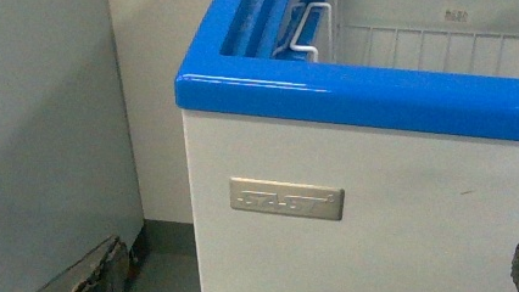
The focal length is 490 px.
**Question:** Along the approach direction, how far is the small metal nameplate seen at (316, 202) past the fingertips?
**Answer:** 175 mm

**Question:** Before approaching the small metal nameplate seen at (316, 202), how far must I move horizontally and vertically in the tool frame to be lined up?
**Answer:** 17 mm to the right; 111 mm down

